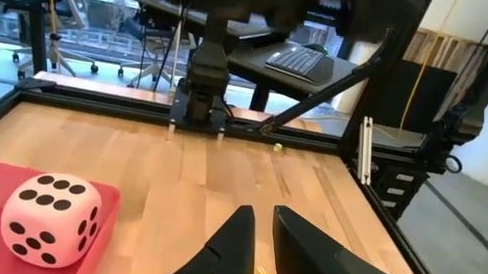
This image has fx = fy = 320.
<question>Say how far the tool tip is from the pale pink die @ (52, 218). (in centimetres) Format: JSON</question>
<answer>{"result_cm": 29.1}</answer>
